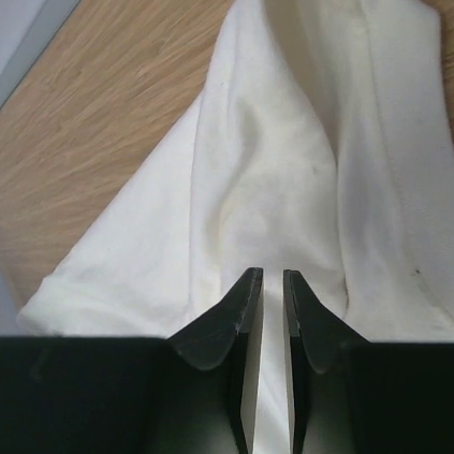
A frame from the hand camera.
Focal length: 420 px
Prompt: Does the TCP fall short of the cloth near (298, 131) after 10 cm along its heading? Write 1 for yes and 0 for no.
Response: 0

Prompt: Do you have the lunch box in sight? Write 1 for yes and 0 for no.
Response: 0

